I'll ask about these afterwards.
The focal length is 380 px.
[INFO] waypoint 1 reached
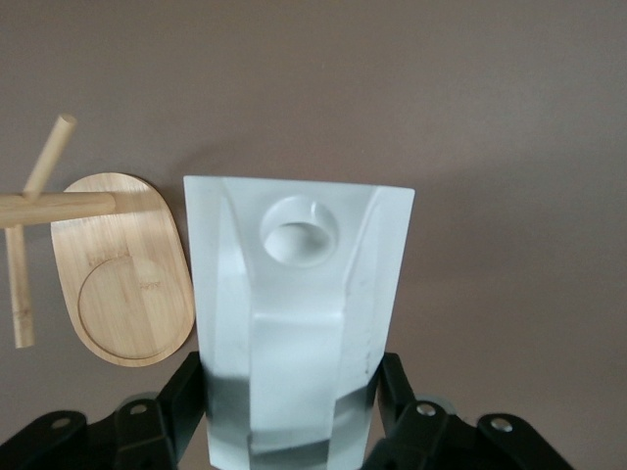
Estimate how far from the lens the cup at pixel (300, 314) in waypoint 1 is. 4.4 inches
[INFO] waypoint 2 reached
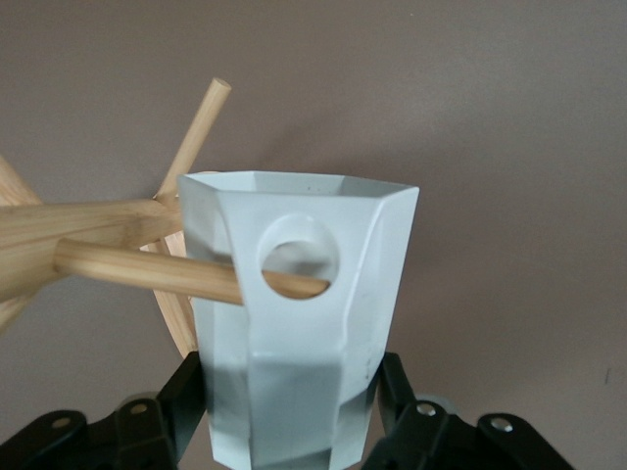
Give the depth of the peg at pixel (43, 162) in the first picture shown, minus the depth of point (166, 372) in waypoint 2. -4.4 inches
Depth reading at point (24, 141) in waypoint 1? 15.9 inches
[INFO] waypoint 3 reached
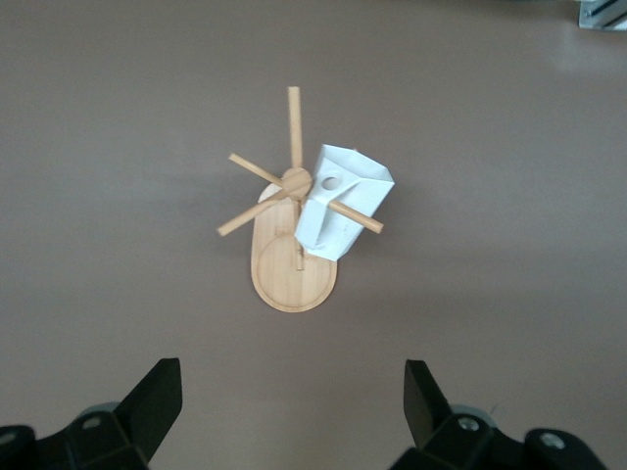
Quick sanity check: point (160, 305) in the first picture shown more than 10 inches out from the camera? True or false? true
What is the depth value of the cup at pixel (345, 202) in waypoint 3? 14.5 inches
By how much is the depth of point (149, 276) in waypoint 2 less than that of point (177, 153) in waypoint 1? 12.2 inches
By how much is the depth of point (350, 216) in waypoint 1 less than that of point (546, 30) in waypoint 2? 10.8 inches
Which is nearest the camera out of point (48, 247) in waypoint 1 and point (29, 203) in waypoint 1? point (29, 203) in waypoint 1
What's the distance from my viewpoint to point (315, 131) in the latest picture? 24.0 inches
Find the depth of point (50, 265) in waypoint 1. 16.6 inches
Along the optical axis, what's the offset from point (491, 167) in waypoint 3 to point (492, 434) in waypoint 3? -20.6 inches
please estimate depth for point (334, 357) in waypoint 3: 25.0 inches
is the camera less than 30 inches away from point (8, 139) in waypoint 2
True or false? true
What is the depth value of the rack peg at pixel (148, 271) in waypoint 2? 4.1 inches
